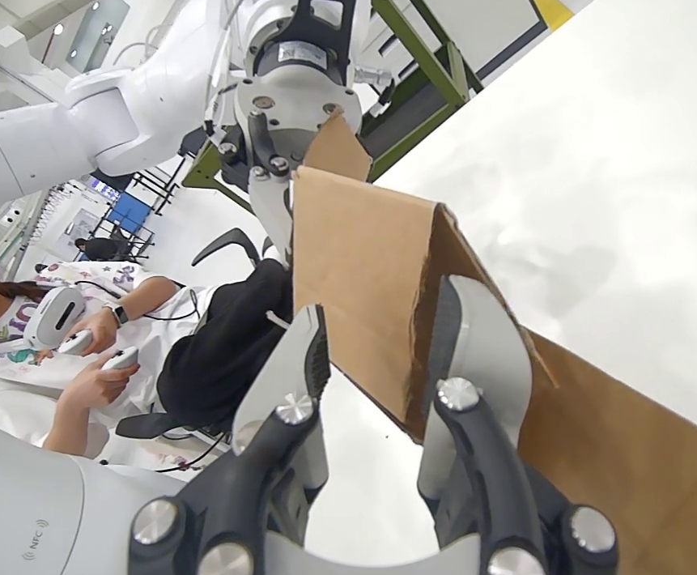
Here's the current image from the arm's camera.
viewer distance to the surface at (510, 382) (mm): 84
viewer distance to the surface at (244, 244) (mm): 1018
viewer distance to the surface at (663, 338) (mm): 219
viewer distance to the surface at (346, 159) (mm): 224
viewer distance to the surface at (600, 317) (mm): 257
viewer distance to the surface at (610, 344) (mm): 243
